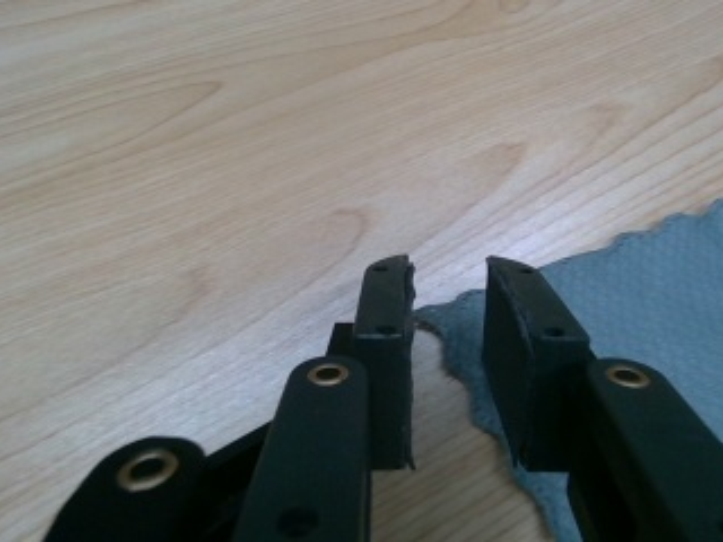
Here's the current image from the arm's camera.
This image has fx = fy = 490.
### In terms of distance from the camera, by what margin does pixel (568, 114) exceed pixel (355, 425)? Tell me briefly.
I'd say 8.3 cm.

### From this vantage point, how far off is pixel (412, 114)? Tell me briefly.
Close to 14.5 cm.

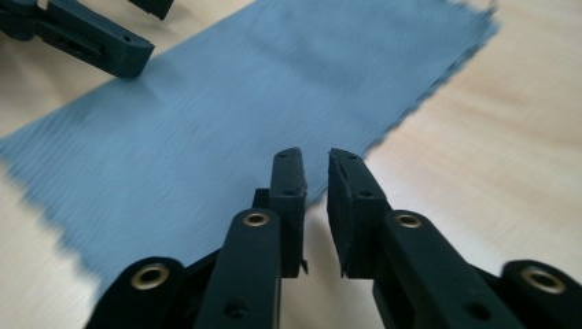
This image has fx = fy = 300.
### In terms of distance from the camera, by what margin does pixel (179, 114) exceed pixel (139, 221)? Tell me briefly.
I'd say 2.8 cm.

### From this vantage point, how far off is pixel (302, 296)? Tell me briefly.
Close to 10.7 cm.

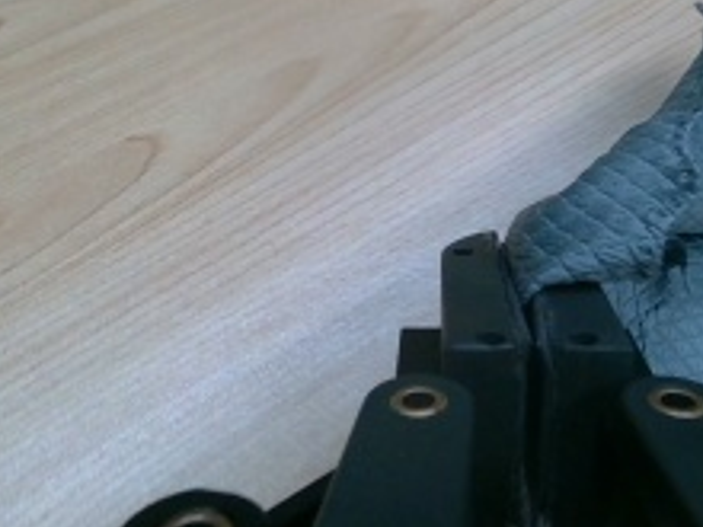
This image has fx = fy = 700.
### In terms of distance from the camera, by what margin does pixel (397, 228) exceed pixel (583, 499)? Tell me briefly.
I'd say 10.0 cm.

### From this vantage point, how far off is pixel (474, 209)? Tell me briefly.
Close to 17.9 cm.

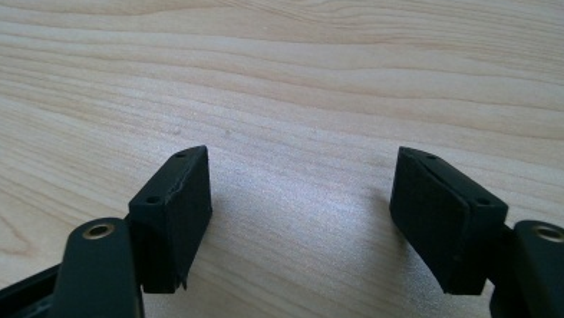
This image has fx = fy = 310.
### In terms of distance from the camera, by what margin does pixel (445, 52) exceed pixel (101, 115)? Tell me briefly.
I'd say 2.1 cm.

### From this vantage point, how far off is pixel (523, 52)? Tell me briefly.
Close to 14.6 cm.

